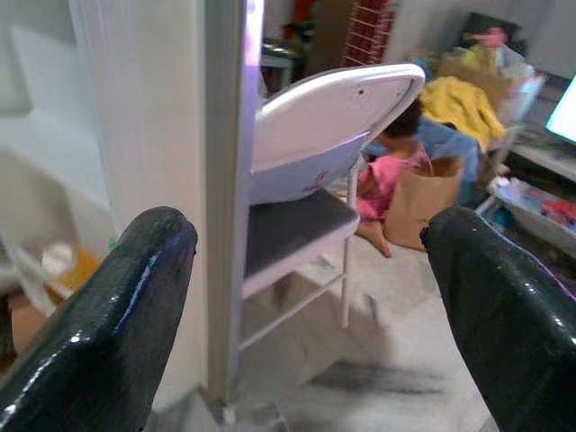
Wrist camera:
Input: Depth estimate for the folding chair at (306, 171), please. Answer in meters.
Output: 0.746 meters
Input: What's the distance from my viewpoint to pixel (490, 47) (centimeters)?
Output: 136.7 centimeters
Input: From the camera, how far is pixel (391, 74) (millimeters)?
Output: 604 millimeters
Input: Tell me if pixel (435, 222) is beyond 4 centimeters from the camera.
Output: yep
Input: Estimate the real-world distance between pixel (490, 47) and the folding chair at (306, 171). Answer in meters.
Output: 1.092 meters
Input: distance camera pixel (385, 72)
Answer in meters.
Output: 0.592 meters
